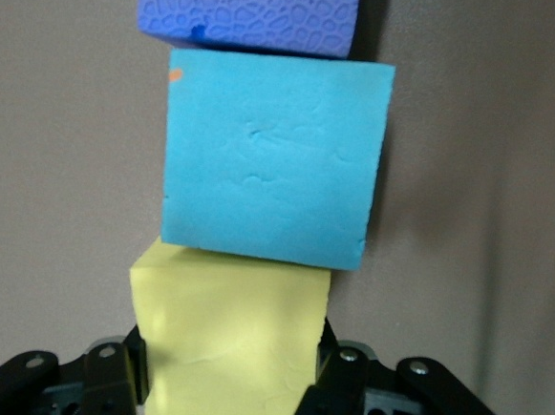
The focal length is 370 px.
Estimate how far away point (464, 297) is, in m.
0.171
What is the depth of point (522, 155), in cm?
15.5
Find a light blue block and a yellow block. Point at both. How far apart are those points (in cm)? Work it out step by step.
Light blue block: pixel (275, 137), depth ~ 10.4 cm
Yellow block: pixel (231, 324), depth ~ 11.9 cm
Gap in the image plane ~ 6.0 cm
Depth gap = 11.9 - 10.4 = 1.5 cm
Straight-line distance = sqrt(gap in the image plane**2 + depth gap**2) = sqrt(6.0**2 + 1.5**2) = 6.2 cm
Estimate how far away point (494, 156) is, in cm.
15.6
